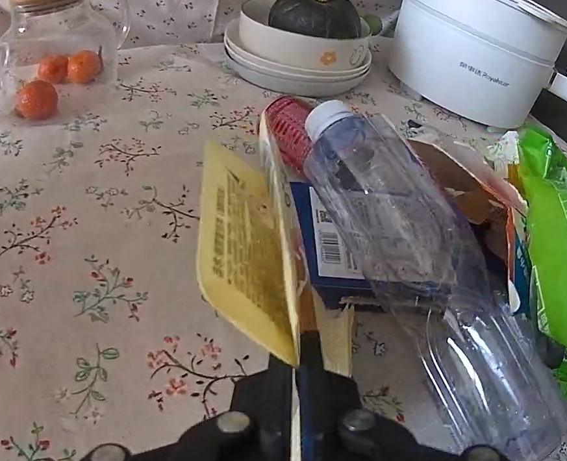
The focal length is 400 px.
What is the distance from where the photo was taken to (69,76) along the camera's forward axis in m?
0.374

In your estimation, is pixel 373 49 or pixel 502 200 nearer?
pixel 502 200

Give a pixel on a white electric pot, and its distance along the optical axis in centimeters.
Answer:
(475, 35), 37.0 centimeters

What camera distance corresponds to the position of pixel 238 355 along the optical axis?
0.207 meters

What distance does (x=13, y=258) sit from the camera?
0.723 ft

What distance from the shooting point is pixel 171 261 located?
24.3cm

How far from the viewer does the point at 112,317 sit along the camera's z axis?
0.683 ft

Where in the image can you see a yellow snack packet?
[241,249]

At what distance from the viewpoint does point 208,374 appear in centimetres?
19.6

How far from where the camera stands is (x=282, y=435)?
0.254 ft

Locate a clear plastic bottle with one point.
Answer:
[415,256]

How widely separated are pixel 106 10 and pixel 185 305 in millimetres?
444

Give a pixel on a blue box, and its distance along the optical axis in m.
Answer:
(330, 249), 0.237 m

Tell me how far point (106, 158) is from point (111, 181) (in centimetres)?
3.1

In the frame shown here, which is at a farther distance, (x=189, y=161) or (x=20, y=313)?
(x=189, y=161)

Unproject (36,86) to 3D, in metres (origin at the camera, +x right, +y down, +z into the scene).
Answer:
(-0.241, -0.142, 0.318)

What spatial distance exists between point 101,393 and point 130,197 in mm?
147

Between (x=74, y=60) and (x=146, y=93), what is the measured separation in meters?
0.098

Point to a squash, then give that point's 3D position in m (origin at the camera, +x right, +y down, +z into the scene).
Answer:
(315, 15), at (0.031, -0.217, 0.361)

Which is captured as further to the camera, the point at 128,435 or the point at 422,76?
the point at 422,76

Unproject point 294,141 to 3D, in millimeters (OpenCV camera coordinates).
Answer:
(8, -65, 288)

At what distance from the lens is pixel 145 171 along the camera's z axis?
29.8cm
